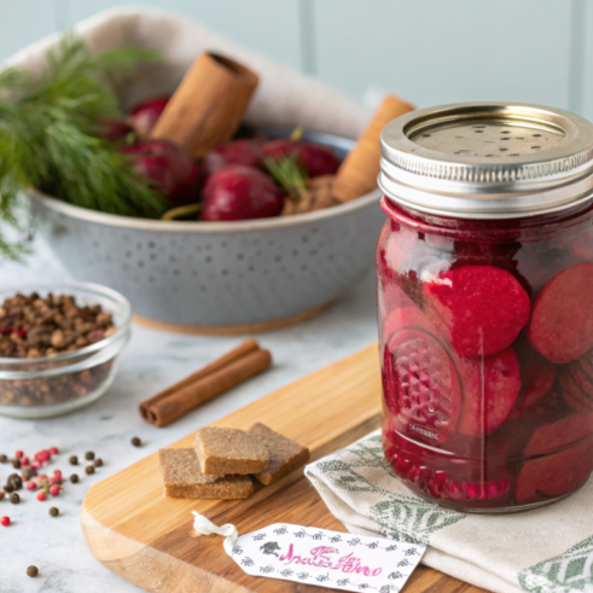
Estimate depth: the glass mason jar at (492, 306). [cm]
I'd say 47.8 cm.

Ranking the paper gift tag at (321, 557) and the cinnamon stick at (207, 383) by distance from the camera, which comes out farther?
The cinnamon stick, I'd say.

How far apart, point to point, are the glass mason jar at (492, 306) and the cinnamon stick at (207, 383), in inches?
Around 7.8 in, point to point.

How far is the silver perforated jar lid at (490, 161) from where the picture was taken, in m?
Close to 0.465 m.

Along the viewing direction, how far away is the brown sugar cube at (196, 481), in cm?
Its depth is about 53.9 cm.

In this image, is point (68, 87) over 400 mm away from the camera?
yes

